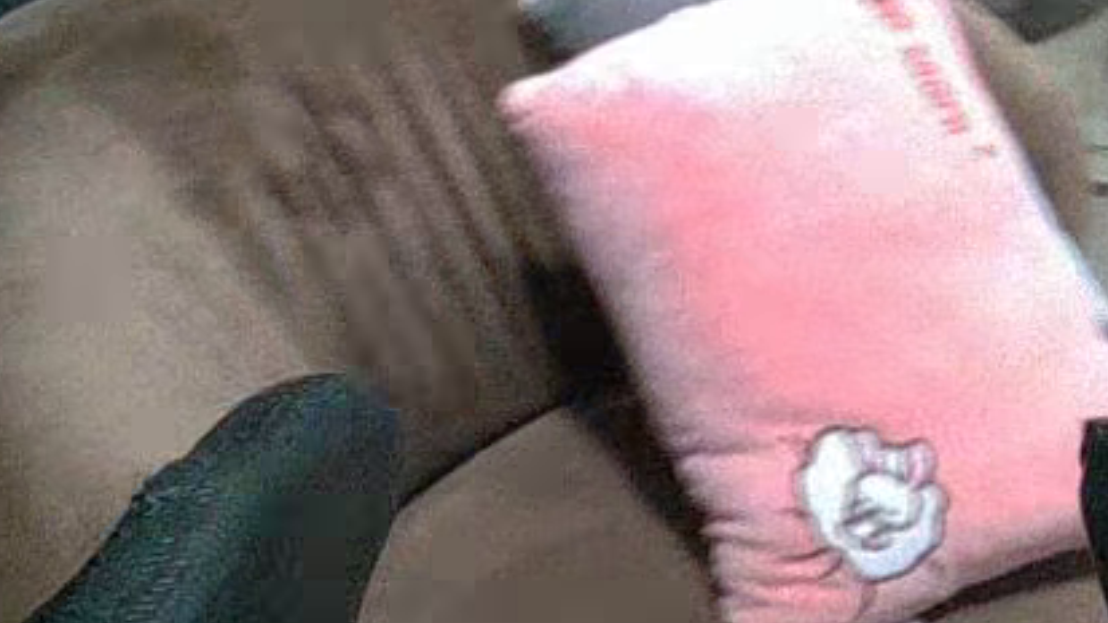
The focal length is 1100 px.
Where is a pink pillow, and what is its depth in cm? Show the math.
Pixel: (835, 288)
Endpoints: (718, 4), (968, 584)
Size in the image = sqrt((968 - 718)**2 + (584 - 4)**2) = 632 px
Actual size ~ 35.9 cm
Depth = focal length * actual size / size in the image = 1100 * 35.9 / 632 = 62.5 cm
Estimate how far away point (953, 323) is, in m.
0.592
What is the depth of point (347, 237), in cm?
72.4
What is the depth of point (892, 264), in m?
0.593
